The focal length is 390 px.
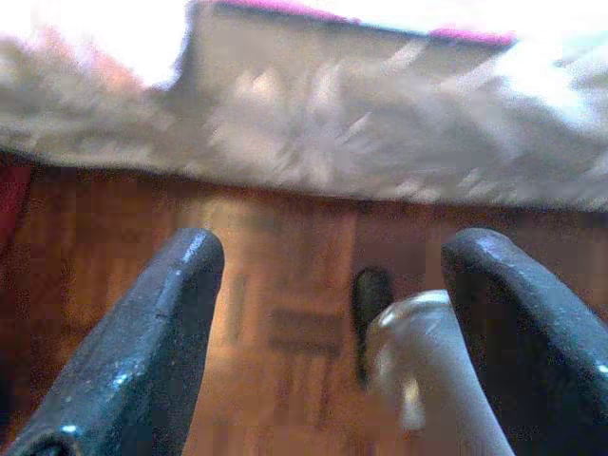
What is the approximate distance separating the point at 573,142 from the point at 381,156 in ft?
0.51

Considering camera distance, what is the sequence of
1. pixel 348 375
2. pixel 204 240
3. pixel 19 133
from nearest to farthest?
pixel 204 240 → pixel 19 133 → pixel 348 375

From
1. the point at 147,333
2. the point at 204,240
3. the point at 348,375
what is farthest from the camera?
the point at 348,375

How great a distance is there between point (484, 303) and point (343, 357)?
24.76 inches

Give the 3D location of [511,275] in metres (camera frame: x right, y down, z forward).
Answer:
(0.041, 0.010, 0.075)

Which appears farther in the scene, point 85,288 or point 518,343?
point 85,288

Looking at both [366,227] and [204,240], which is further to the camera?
[366,227]

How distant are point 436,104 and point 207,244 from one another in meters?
0.25

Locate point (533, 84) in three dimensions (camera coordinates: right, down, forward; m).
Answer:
(0.165, -0.102, 0.271)

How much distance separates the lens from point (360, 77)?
11.05 inches

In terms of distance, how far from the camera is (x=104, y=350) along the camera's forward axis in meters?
0.06

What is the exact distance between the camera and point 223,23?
0.910 ft

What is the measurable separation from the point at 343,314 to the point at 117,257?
1.415 feet

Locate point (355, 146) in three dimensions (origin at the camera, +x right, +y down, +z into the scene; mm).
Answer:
(47, -71, 342)

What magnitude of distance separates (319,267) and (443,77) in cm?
45.6

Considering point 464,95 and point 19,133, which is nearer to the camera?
point 464,95

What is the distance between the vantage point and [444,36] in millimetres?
262

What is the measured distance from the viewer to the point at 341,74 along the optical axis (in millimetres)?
282

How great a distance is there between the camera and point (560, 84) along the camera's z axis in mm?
269

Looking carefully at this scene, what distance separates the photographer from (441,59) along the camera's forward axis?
0.878 feet

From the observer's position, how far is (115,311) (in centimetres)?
6.6

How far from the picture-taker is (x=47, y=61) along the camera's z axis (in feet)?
0.95

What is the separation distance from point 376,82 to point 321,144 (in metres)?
0.08
